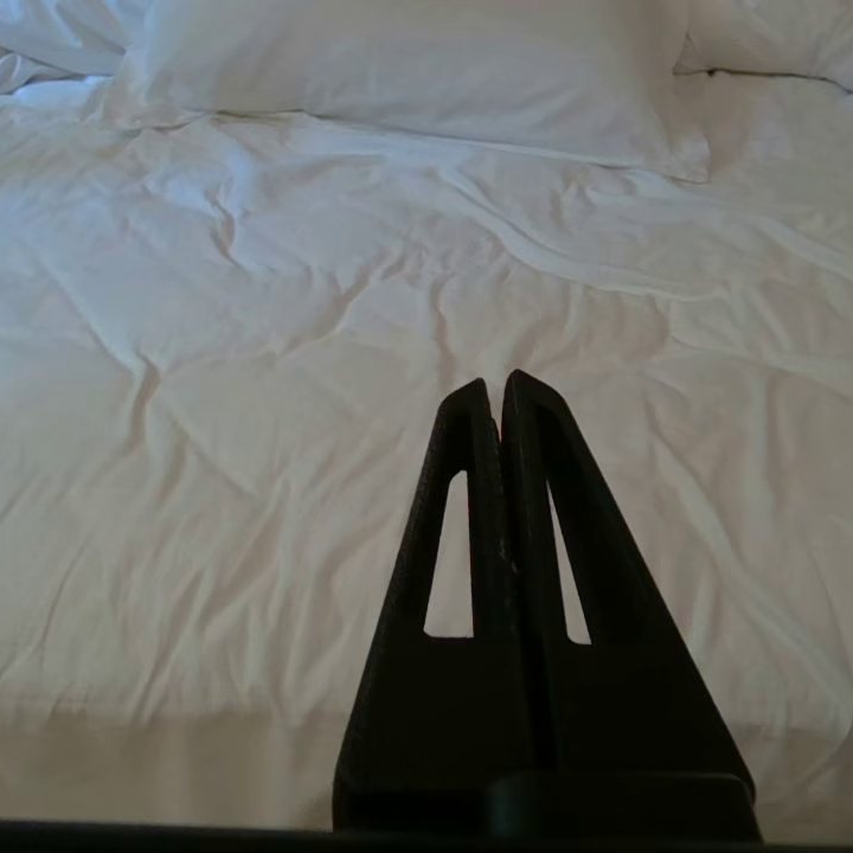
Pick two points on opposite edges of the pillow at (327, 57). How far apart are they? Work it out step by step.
True span ≈ 73.9 cm
Opposite edges: (135, 40), (671, 90)
Apparent span = sqrt((671 - 135)^2 + (90 - 40)^2) = 538 px
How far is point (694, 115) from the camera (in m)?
1.02
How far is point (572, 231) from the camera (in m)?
0.81
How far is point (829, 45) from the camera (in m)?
1.07
